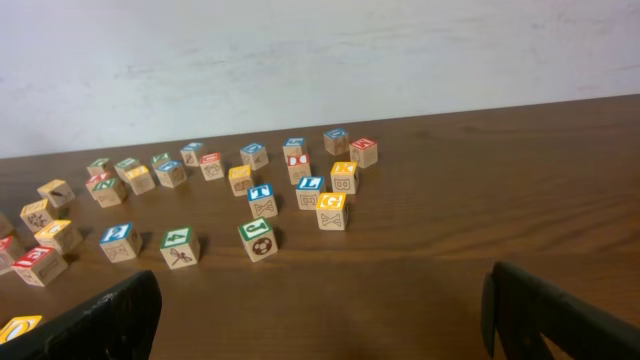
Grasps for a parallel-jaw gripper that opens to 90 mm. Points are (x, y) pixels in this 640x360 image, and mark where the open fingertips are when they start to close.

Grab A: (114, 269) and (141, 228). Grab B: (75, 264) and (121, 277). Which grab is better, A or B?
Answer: A

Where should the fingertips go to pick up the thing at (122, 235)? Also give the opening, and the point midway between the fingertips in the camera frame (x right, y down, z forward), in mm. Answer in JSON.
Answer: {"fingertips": [[101, 252], [148, 242]], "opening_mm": 53, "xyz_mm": [-223, 80, 375]}

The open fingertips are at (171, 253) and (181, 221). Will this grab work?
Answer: No

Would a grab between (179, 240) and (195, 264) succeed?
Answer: Yes

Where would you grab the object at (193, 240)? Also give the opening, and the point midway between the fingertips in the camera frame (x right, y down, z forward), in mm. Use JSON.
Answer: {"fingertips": [[160, 258], [208, 248]], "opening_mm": 53, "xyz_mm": [-144, 81, 352]}

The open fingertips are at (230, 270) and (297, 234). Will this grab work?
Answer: Yes

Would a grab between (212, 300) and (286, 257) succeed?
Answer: No

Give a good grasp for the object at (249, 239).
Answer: [[236, 255], [283, 235]]

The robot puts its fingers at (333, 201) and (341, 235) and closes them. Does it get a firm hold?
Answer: Yes

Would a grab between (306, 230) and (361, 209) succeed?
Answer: Yes

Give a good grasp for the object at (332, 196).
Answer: [[306, 214], [362, 220]]

